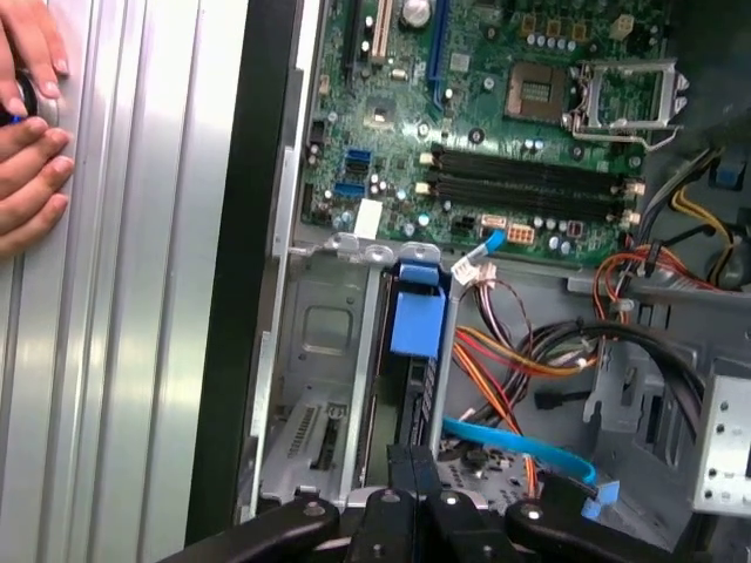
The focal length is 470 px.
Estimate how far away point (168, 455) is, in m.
0.369
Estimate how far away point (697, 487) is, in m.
0.206
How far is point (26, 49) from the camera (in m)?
0.322
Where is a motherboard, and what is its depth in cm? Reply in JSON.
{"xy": [471, 117], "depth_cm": 34.0}
